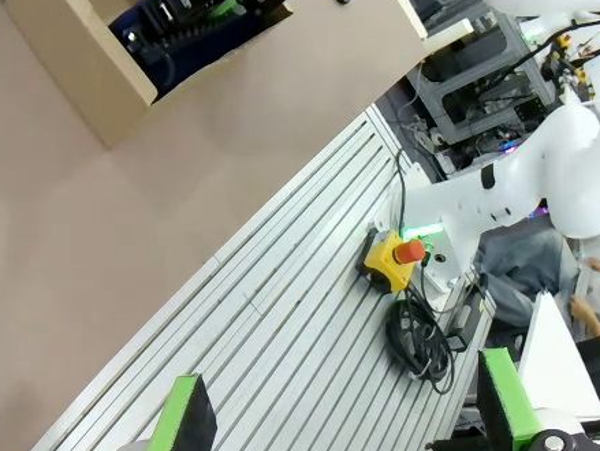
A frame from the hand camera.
How far does the spot at pixel (x=133, y=69) lie from the point of view of this shot? No need to be exact. Tell me briefly.
Roughly 0.4 metres from the viewpoint.
How far does the spot at pixel (x=495, y=131) lie from the point of view of this shot? No need to be exact. Tell me briefly.
Roughly 2.5 metres from the viewpoint.
How far does the spot at pixel (x=448, y=104) lie from the point of view of this shot? No need to be exact. Tell me briefly.
Roughly 2.5 metres from the viewpoint.
How far does the spot at pixel (x=427, y=345) lie from the point of view of this shot? No need to be exact. Tell me briefly.
Roughly 0.8 metres from the viewpoint.
How far does the spot at pixel (x=507, y=222) lie from the point of view of this shot? No need to be exact. Tell me briefly.
Roughly 0.8 metres from the viewpoint.
